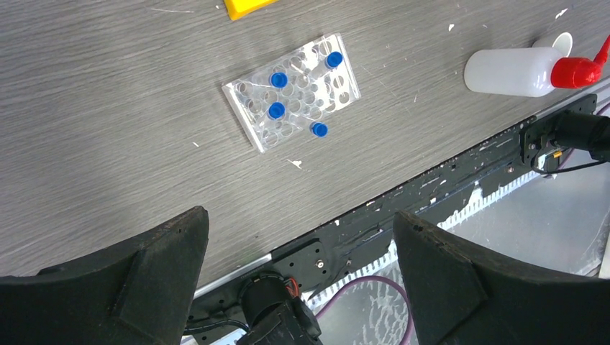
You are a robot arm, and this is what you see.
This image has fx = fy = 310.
Prompt: What sign is the lid at (x=577, y=71)'s horizontal offset from centre if leftward counts as positive, positive or negative?
Response: negative

Prompt: With pixel columns counted from the left edge, is the lid at (x=577, y=71)'s column minus the centre column negative or positive?
Response: positive

